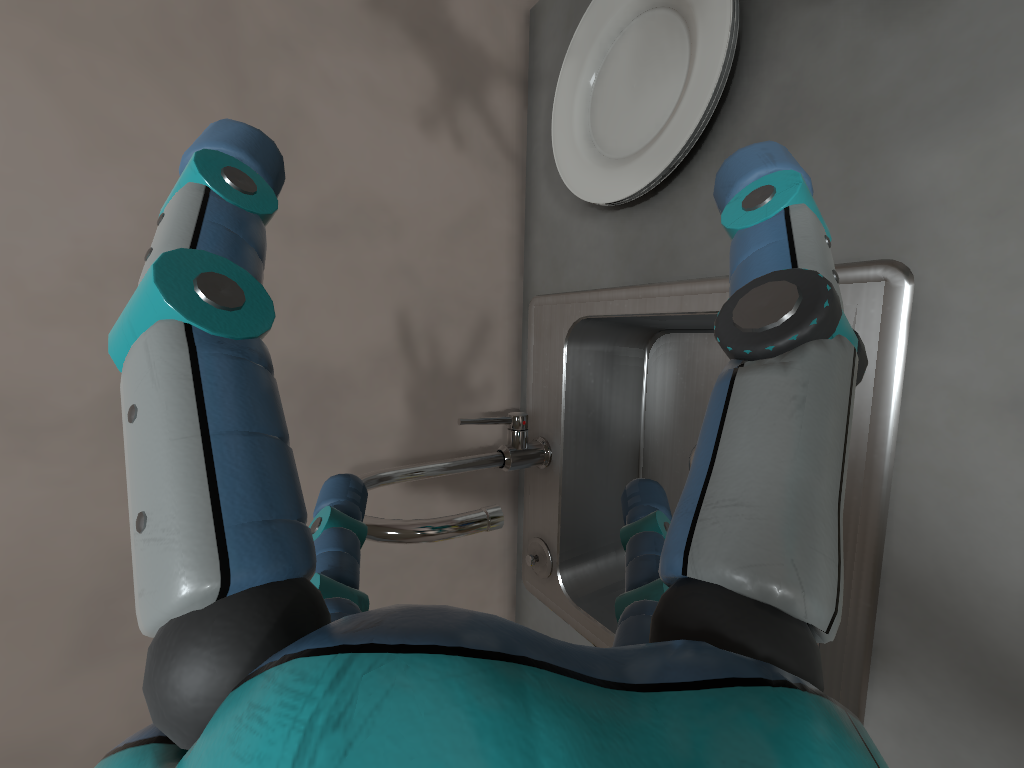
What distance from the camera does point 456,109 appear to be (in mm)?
685

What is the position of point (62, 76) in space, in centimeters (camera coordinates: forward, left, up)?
(45.3, 45.3, 31.0)

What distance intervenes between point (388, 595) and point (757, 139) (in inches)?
30.12

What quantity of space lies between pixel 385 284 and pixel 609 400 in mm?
398

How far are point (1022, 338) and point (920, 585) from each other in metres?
0.196

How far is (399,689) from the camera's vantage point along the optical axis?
2.8 centimetres

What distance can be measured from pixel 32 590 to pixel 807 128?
902 mm

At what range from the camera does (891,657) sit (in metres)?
0.369

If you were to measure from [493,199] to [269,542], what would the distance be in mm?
760

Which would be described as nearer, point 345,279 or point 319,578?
point 319,578

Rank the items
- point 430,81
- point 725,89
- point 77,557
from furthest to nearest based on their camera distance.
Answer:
point 430,81 > point 77,557 > point 725,89

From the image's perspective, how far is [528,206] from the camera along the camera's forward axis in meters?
0.759

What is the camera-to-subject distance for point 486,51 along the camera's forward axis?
27.67 inches

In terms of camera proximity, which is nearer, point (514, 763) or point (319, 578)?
point (514, 763)

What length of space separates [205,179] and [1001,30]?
0.491m

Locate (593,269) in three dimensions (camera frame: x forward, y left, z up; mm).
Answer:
(637, -116, 162)

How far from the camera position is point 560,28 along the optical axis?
674 millimetres

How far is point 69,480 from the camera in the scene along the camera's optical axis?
48.7 centimetres

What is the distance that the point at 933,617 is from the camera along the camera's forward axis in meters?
0.346

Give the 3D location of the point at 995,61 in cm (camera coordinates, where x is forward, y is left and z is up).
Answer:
(30.7, -33.0, 22.0)

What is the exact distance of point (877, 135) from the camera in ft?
1.189

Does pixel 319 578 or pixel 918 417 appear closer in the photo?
pixel 319 578

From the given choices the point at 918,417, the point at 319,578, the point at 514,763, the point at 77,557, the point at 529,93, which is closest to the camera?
the point at 514,763
